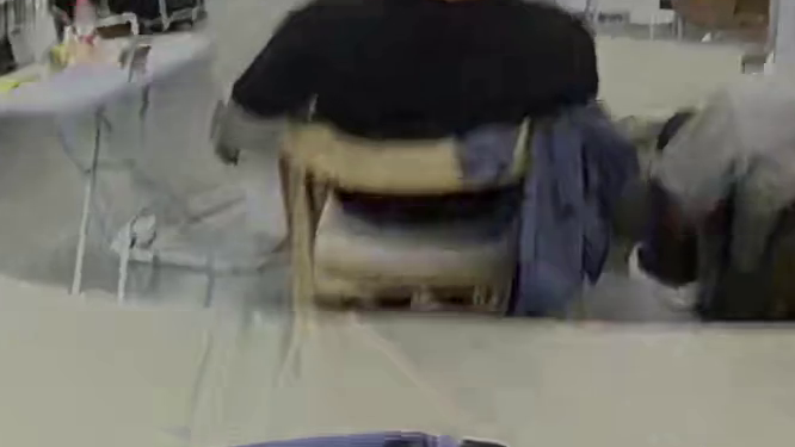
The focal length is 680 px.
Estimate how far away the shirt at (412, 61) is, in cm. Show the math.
Physical size ≈ 51.3 cm
Edges: (253, 61), (595, 61)
Size in the image = 595 − 253 = 342 px
Depth = focal length × physical size ÷ size in the image = 680 × 51.3 ÷ 342 = 102.0 cm
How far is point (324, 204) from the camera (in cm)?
132.5
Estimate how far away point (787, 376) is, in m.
0.755
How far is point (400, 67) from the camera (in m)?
0.927
